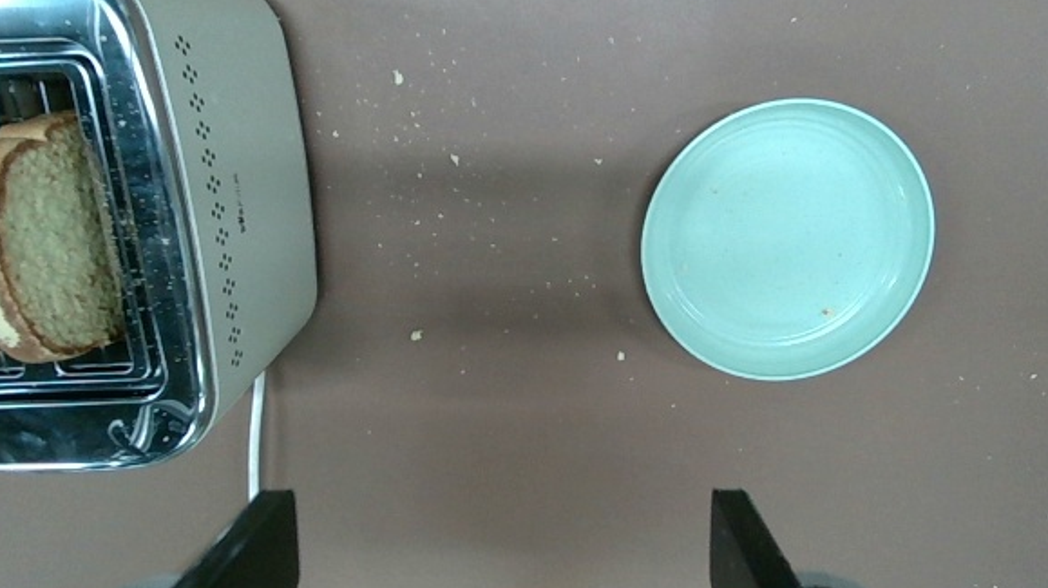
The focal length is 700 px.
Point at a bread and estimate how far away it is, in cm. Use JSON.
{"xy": [44, 284], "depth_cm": 29.2}
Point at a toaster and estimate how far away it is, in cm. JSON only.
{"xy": [165, 55], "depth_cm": 30.6}
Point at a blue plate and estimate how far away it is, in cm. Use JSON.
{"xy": [788, 236], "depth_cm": 49.2}
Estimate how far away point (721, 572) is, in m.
0.138
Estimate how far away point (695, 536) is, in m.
0.566
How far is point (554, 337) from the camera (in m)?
0.518
